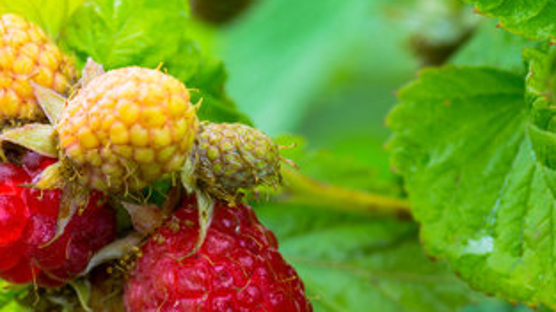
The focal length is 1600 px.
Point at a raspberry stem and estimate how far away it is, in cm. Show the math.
Position in the image: (341, 197)
Opposite edges: (285, 185), (411, 215)
Span in the image = √((411 - 285)² + (215 - 185)²) = 130 px
Actual span ≈ 1.6 cm
Depth = focal length · actual span / span in the image = 1600 · 1.6 / 130 = 19.7 cm
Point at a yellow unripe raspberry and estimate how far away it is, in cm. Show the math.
Position in the image: (128, 128)
Opposite edges: (63, 156), (190, 103)
Span in the image = √((190 - 63)² + (156 - 103)²) = 138 px
Actual span ≈ 1.4 cm
Depth = focal length · actual span / span in the image = 1600 · 1.4 / 138 = 16.2 cm
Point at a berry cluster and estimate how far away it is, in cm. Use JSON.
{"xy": [118, 241], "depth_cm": 17.1}
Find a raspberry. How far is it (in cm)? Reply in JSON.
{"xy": [219, 300], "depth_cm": 16.5}
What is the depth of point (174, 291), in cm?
16.5
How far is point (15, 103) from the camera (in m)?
0.17
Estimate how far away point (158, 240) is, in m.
0.17
